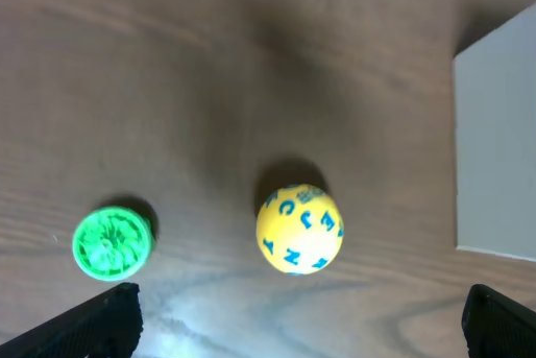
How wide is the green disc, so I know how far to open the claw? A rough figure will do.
The green disc is roughly 52 millimeters across.
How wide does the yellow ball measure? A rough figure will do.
The physical width of the yellow ball comes out to 62 millimeters.
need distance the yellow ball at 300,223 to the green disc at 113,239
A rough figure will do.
In the real scene, the yellow ball at 300,223 and the green disc at 113,239 are separated by 135 millimeters, point to point.
